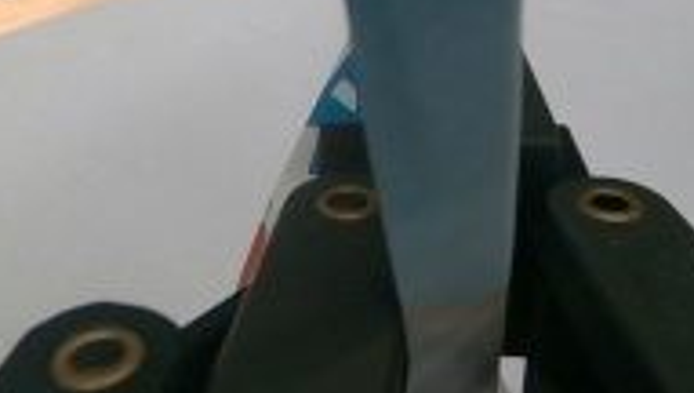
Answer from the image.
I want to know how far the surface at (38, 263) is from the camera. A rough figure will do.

The surface at (38, 263) sits about 26 centimetres away.

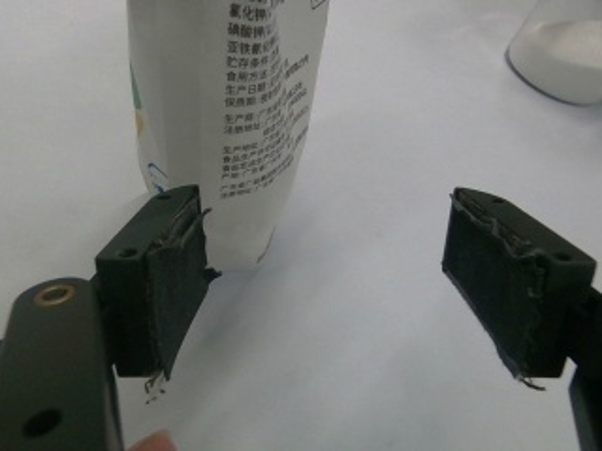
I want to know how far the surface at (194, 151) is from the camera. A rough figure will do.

The surface at (194, 151) sits about 10 centimetres away.

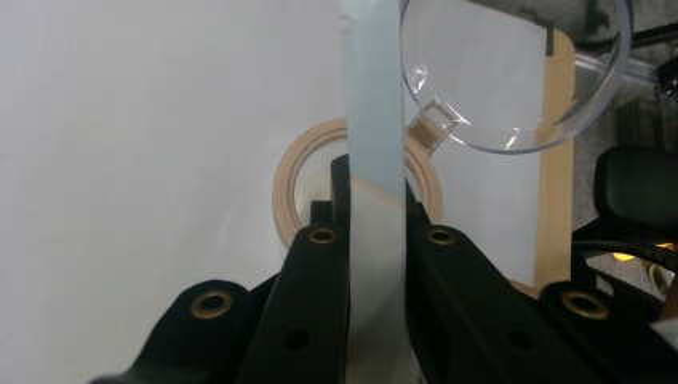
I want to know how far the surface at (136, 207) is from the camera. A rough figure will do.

The surface at (136, 207) sits about 23 centimetres away.

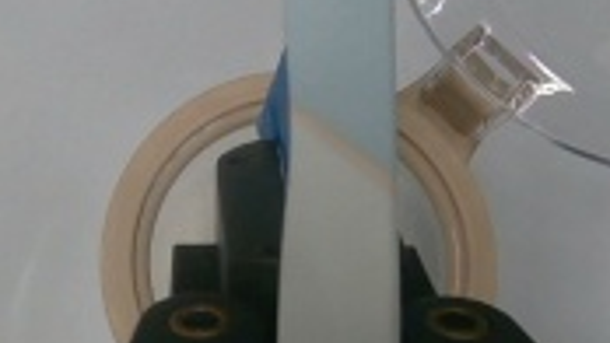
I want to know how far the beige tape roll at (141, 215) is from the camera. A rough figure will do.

The beige tape roll at (141, 215) sits about 15 centimetres away.

